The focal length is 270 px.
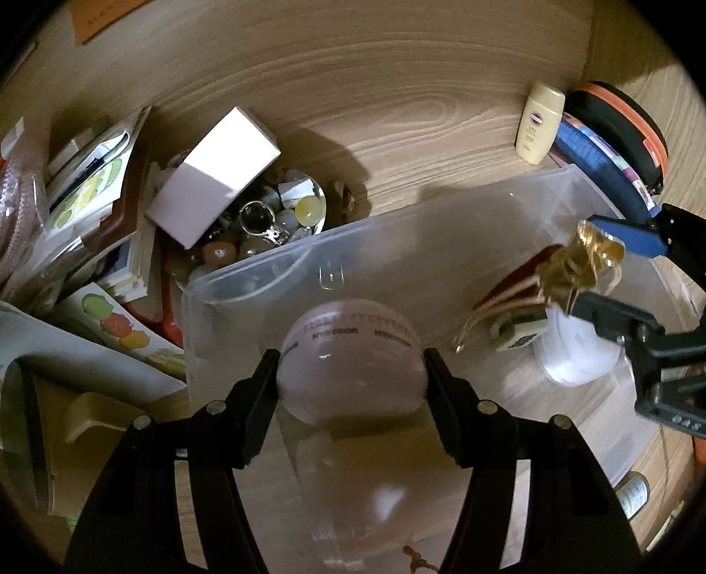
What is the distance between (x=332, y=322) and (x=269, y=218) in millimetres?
77

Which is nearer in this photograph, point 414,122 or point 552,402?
point 552,402

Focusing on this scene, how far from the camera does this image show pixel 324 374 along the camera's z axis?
84 millimetres

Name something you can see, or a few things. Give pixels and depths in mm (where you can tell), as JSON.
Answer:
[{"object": "pink box", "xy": [216, 177], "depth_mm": 107}, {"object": "pink bottle", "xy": [351, 362], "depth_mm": 84}, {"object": "cream bottle", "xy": [538, 124], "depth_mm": 196}, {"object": "clear plastic bin", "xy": [265, 270]}]

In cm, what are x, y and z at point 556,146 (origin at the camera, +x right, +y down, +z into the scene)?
(23.5, -16.2, 21.4)

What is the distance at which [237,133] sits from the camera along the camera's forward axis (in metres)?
0.098

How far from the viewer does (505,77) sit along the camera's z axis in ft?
0.574

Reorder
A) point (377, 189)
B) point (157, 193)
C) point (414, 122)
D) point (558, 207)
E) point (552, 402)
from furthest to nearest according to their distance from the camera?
point (377, 189), point (414, 122), point (558, 207), point (552, 402), point (157, 193)

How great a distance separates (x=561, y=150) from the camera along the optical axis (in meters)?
0.212

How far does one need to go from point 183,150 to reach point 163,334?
4.36 inches

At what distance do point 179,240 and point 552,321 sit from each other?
210mm

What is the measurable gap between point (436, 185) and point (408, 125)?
0.063 m

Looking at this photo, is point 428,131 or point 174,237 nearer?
point 174,237

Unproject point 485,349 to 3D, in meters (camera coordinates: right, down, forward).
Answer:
(0.084, 0.039, 0.153)

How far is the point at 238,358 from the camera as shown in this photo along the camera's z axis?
0.407ft

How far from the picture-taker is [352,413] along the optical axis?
84mm

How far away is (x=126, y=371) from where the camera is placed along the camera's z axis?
0.110 meters

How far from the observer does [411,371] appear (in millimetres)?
88
